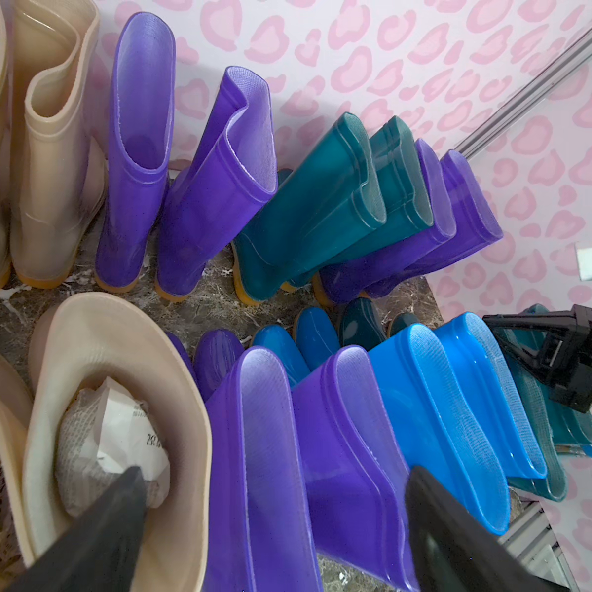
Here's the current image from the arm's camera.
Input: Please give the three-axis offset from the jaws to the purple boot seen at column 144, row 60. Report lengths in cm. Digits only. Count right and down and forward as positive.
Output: (-10.7, -12.7, 26.5)
